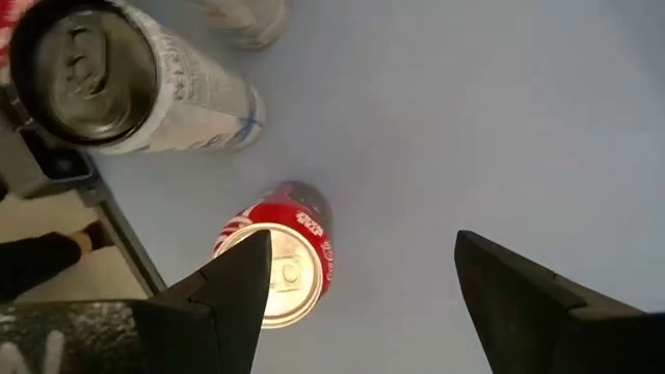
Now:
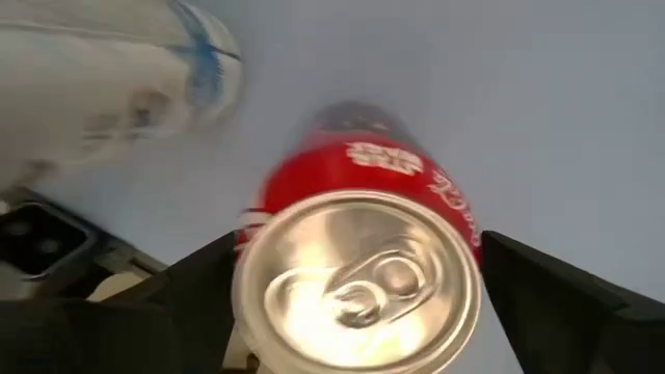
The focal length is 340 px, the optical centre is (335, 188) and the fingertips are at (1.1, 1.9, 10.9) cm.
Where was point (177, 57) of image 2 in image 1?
[238, 122]
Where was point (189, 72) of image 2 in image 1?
[239, 130]
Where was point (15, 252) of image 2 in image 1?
[42, 157]
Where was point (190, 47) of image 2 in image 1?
[246, 118]
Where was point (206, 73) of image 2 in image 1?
[244, 132]
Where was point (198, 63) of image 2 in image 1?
[244, 126]
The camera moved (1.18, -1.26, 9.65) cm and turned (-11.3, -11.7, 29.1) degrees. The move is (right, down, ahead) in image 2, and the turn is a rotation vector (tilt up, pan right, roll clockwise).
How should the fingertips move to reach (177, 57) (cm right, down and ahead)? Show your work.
In image 1: (238, 122)
Lens distortion: small
Corrected for the turn = (238, 122) rotated by (11.3, 11.7, -29.1) degrees = (268, 96)
Parallax in x = 268 - 177 = 91 px
Pixels from centre = 268 - 335 = -67 px
Depth = (focal length * move right - pixels from centre * move ahead) / parallax = (340 * 1.18 - (-67) * 9.65) / 91 = (401.2 - (-646.55)) / 91 = 1047.75 / 91 = 11.5 cm
Right of the camera = (x - centre x) * depth / focal length = (177 - 335) * 11.5 / 340 = -5.3 cm
Down from the camera = (y - centre y) * depth / focal length = (57 - 188) * 11.5 / 340 = -4.4 cm
Offset = (right, down, depth) - fingertips = (-5.3, -4.4, 11.5) - (1.1, 1.9, 10.9) = (-6.4, -6.3, 0.6) cm
Between the fingers? no
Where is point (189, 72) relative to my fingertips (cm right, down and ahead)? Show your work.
In image 1: (239, 130)
Lens distortion: small
Corrected for the turn = (239, 130) rotated by (11.3, 11.7, -29.1) degrees = (273, 103)
Parallax in x = 273 - 189 = 84 px
Pixels from centre = 273 - 335 = -62 px
Depth = (focal length * move right - pixels from centre * move ahead) / parallax = (340 * 1.18 - (-62) * 9.65) / 84 = (401.2 - (-598.3)) / 84 = 999.5 / 84 = 11.9 cm
Right of the camera = (x - centre x) * depth / focal length = (189 - 335) * 11.9 / 340 = -5.1 cm
Down from the camera = (y - centre y) * depth / focal length = (72 - 188) * 11.9 / 340 = -4.1 cm
Offset = (right, down, depth) - fingertips = (-5.1, -4.1, 11.9) - (1.1, 1.9, 10.9) = (-6.2, -6.0, 1.0) cm
Between the fingers? no
